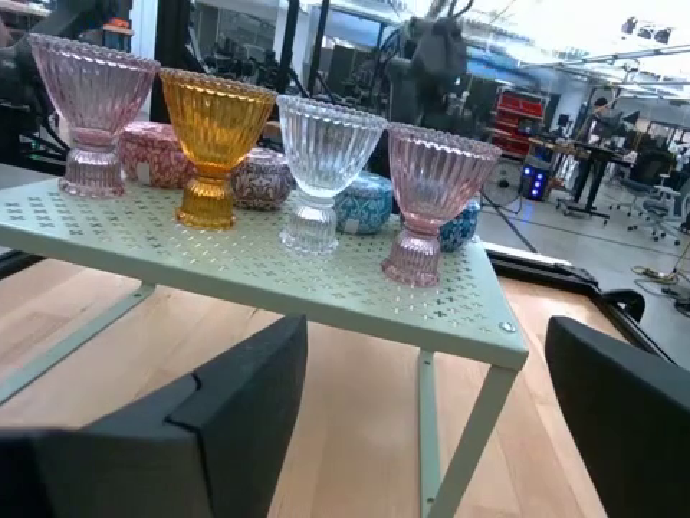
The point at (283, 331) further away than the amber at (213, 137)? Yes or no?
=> no
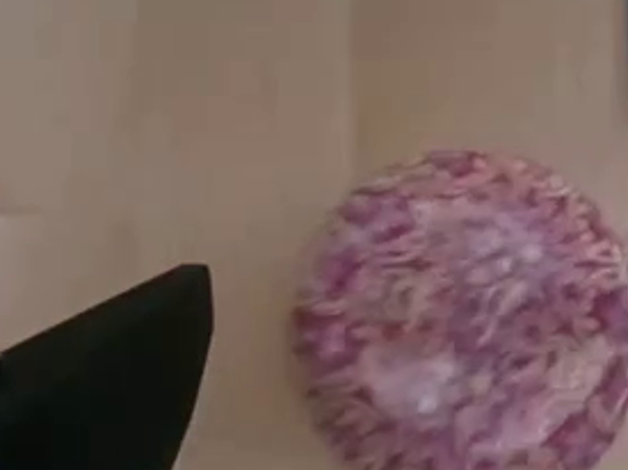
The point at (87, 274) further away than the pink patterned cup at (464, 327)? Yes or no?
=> yes
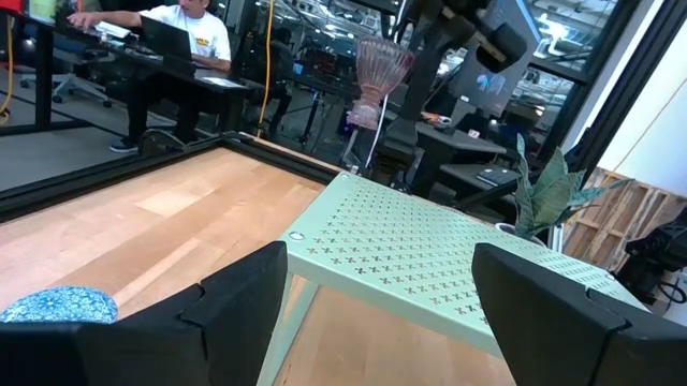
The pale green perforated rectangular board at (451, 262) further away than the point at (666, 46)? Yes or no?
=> no
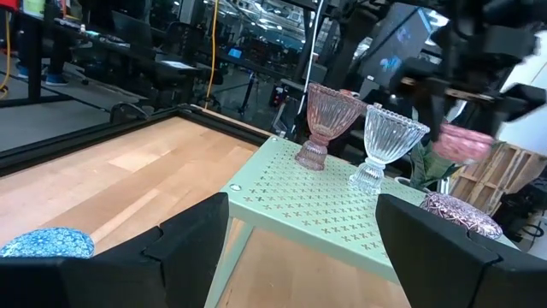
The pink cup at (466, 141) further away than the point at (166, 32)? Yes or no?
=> no
